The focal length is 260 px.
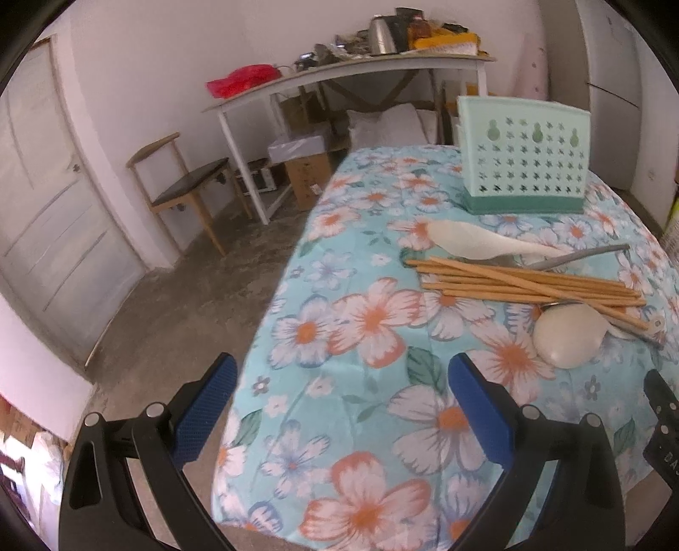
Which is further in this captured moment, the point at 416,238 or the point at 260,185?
the point at 260,185

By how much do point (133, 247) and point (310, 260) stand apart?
161.2cm

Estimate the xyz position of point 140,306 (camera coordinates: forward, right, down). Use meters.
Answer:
(1.137, -1.106, 0.114)

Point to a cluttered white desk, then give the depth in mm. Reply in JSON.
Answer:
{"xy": [353, 71], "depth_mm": 683}

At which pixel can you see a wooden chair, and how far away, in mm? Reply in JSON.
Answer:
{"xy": [186, 186], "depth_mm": 1033}

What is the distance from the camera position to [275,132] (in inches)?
75.56

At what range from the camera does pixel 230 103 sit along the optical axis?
849 millimetres

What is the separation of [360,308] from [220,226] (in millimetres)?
1581

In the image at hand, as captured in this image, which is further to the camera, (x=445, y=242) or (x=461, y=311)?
(x=445, y=242)

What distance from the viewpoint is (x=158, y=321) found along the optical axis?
1013 millimetres

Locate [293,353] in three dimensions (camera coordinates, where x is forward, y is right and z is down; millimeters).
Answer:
(186, -34, 50)

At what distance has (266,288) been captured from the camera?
101.1 centimetres

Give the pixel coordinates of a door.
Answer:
[55,221]

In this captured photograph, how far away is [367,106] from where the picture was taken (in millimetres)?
1474

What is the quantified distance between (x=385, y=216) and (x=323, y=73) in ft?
2.66

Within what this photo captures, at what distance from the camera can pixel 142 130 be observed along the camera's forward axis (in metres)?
0.94

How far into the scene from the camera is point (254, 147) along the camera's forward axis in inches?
71.58

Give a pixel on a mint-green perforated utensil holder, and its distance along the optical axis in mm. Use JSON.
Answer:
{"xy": [523, 156], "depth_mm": 213}

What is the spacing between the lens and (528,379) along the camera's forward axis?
0.12m

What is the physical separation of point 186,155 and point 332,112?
1098 mm

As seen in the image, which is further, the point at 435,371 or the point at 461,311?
the point at 461,311
